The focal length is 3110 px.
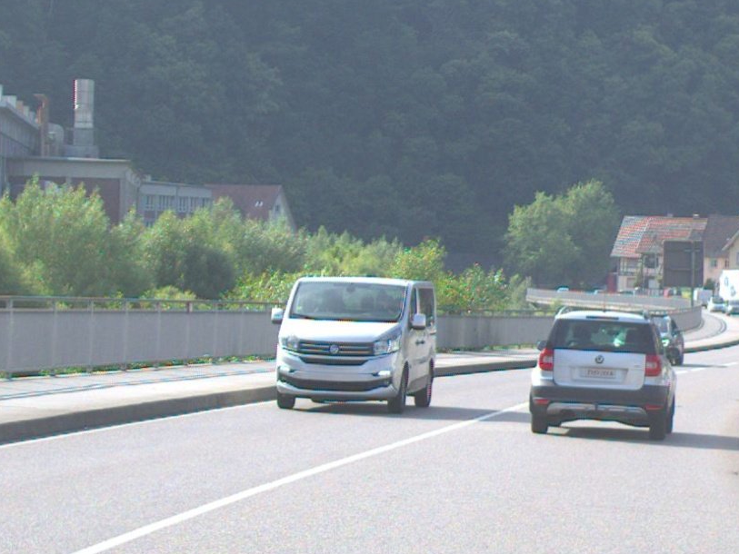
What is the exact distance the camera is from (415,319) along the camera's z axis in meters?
45.3

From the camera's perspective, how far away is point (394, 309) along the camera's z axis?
45410 millimetres

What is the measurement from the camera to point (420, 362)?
148ft

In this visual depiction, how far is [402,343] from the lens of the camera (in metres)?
45.1

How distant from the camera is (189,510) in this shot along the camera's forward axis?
68.7 feet

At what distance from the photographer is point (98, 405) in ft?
118

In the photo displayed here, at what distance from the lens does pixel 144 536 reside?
18.7 meters
